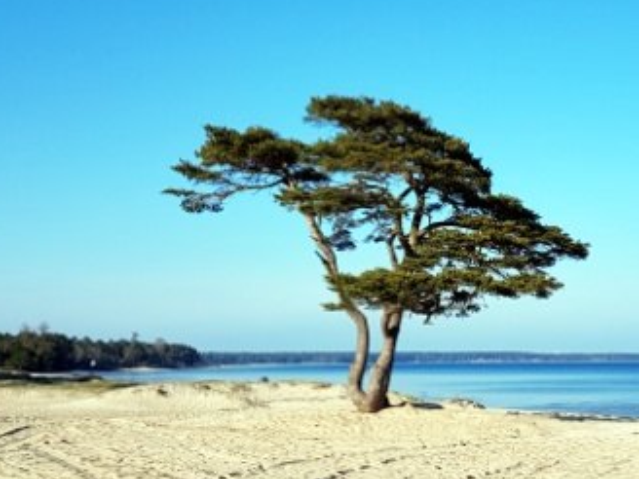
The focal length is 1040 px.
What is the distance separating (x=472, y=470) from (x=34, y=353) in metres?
73.0

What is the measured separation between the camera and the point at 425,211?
23.1 m

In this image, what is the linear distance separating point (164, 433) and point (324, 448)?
15.1ft

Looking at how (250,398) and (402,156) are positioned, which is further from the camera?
(250,398)

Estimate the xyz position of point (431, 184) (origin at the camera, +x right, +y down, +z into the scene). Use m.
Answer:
(2.44, -1.20, 22.37)

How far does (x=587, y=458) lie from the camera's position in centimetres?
1641

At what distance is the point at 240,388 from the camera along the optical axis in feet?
109

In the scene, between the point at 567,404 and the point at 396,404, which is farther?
the point at 567,404

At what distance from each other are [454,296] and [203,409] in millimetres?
10453

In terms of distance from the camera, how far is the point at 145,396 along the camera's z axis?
31.8m

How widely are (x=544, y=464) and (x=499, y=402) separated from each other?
121 ft

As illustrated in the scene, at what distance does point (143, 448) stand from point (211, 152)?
787 cm

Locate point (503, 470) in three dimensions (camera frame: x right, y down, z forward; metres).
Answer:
(2.68, 3.37, 14.92)

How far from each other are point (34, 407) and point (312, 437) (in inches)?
510

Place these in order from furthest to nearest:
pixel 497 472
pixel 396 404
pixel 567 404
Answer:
1. pixel 567 404
2. pixel 396 404
3. pixel 497 472

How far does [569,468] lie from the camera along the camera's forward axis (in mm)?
15194

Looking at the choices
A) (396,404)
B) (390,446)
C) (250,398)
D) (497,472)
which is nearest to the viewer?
(497,472)

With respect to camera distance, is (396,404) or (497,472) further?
(396,404)

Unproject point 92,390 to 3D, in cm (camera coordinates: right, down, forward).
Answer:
(-698, 473, 3395)

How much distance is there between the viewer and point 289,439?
19.7 metres

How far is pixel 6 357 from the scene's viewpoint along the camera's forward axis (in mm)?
78004

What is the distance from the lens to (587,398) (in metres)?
57.3

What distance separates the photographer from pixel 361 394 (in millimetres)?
24914
